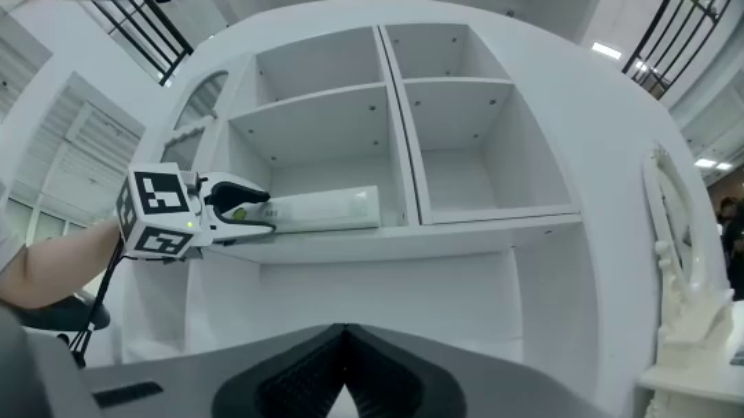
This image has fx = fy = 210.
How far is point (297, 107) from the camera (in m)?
0.438
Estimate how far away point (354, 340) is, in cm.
9.5
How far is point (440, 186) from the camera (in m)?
0.540
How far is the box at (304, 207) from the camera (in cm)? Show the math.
Actual size: about 5.7 cm
Edge pixels: (303, 194), (307, 231)
Size in pixels = sqrt((307 - 303)^2 + (231 - 194)^2) = 37 px
Distance = focal length * actual size / size in pixels = 210 * 5.7 / 37 = 32.4 cm
